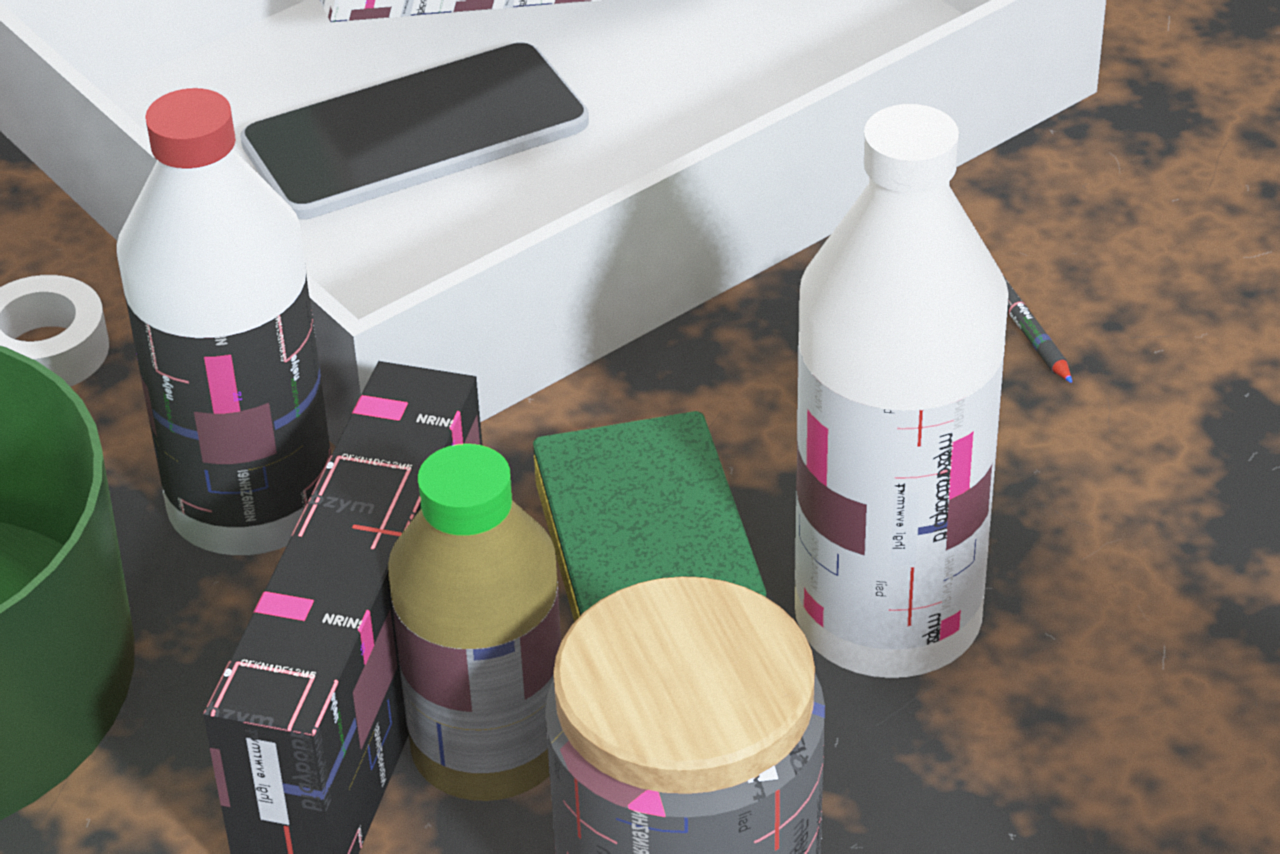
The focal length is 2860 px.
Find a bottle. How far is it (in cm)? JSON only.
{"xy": [475, 628], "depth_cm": 94.4}
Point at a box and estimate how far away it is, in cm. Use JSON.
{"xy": [333, 633], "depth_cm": 94.6}
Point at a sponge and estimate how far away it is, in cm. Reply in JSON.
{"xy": [640, 508], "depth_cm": 107.5}
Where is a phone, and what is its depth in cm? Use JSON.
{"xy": [413, 129], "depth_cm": 127.6}
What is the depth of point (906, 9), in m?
1.349
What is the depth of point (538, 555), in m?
0.953
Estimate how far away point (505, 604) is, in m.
0.943
